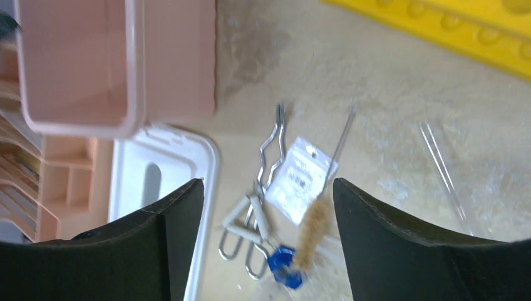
To look directly at the yellow holed rack @ (478,27), should a person sharing the camera's viewpoint turn left or right?

right

Should a planner that only sees the left half of the picture be able to grasp the yellow holed rack @ (478,27)?

no

